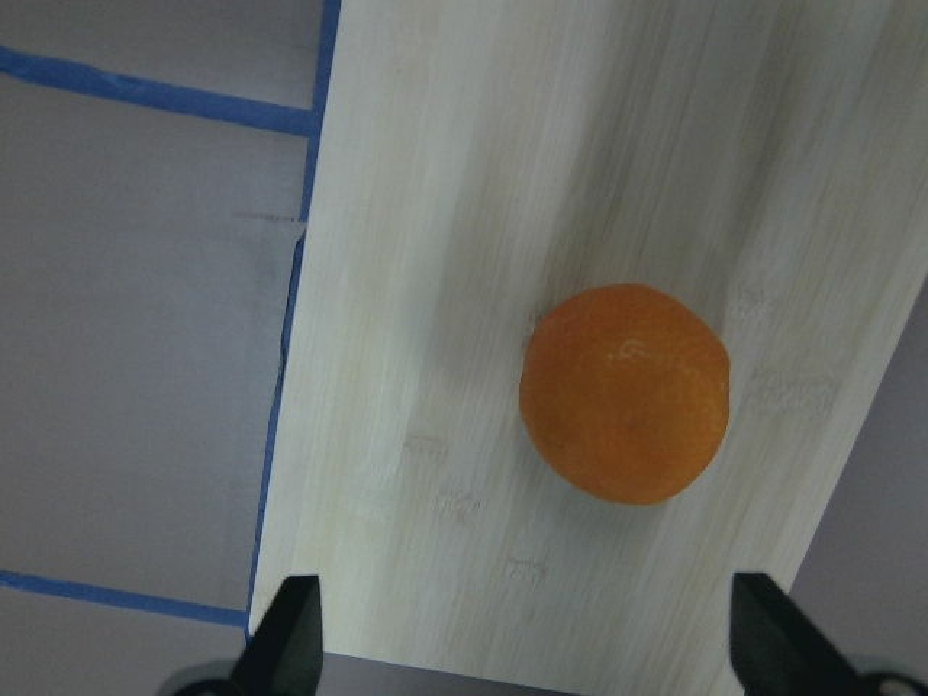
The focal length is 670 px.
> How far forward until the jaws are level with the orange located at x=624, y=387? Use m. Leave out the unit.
0.042
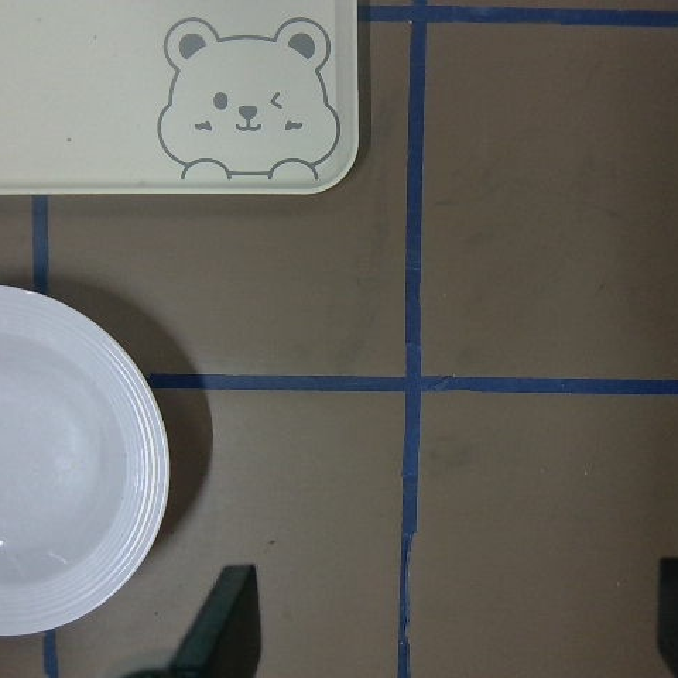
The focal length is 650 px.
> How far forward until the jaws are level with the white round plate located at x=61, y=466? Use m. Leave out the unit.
0.263
